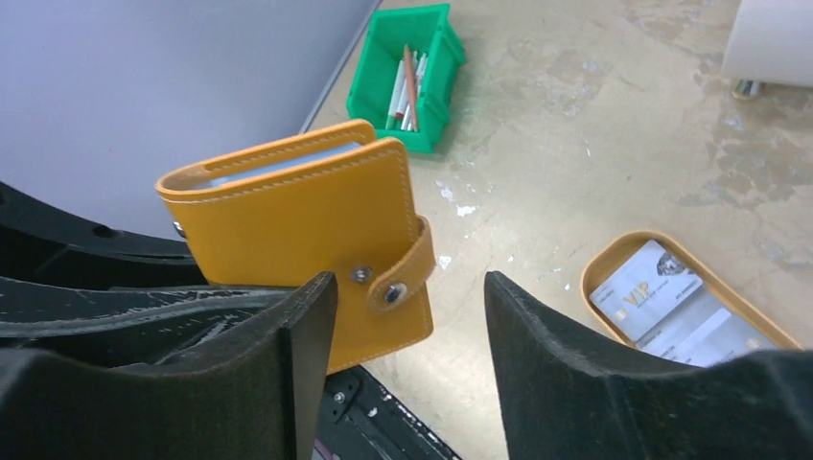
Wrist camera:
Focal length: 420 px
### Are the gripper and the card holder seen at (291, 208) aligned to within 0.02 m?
no

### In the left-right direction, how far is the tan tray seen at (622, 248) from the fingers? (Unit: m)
right by 0.212

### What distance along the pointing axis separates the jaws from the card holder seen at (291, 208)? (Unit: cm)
1.0

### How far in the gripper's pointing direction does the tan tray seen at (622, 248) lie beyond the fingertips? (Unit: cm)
17.0

